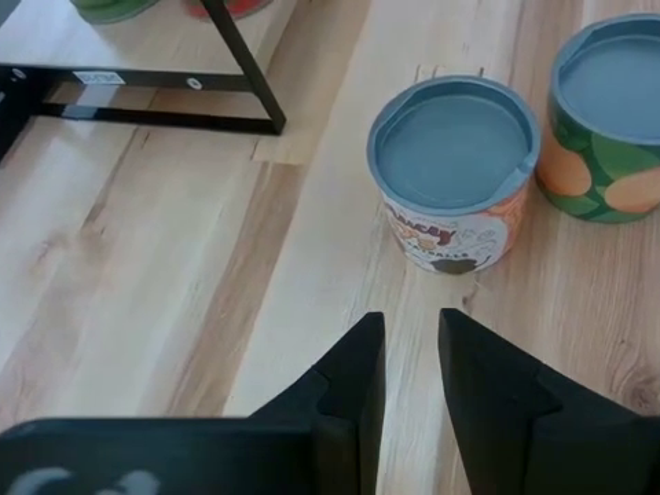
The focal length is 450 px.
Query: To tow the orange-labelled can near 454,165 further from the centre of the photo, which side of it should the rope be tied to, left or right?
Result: right
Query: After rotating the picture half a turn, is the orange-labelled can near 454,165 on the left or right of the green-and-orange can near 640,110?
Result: right
